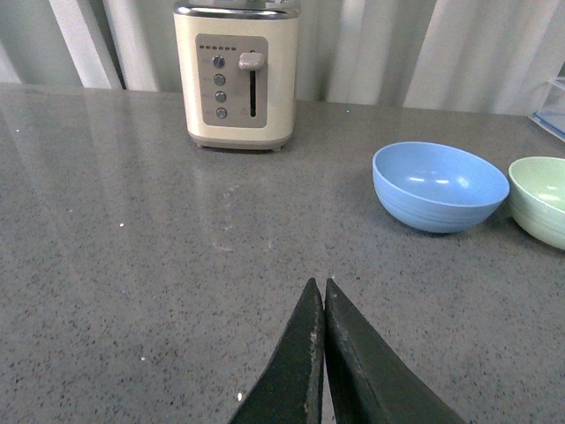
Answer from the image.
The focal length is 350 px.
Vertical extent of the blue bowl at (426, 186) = 5.6 cm
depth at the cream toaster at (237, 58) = 40.7 cm
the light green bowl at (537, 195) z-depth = 39.3 cm
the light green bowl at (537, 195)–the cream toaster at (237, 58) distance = 37.4 cm
